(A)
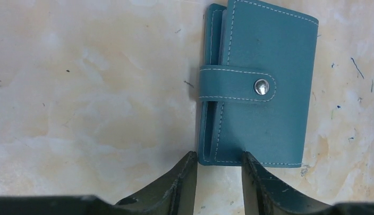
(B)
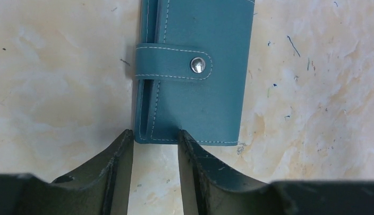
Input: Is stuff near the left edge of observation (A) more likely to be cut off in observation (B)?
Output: yes
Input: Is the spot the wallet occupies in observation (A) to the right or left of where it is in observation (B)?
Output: right
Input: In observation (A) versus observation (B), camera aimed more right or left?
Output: left
